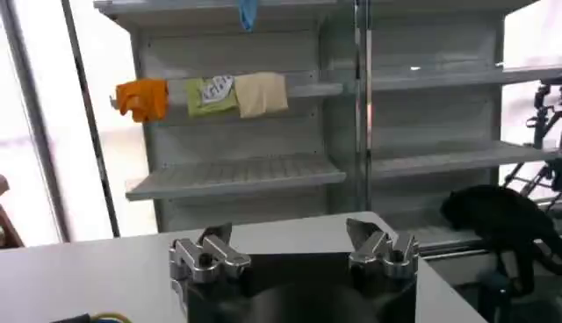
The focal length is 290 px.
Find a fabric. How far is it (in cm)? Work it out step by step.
Location: (260, 87)
Opposite edges: (237, 98), (286, 90)
Apparent size = sqrt((286 - 237)^2 + (98 - 90)^2) = 50 px
Real size ≈ 18.9 cm
Distance = focal length * real size / apparent size = 290 * 18.9 / 50 = 109.6 cm
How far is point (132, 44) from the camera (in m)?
1.41
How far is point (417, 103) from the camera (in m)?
1.57
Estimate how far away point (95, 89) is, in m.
1.62
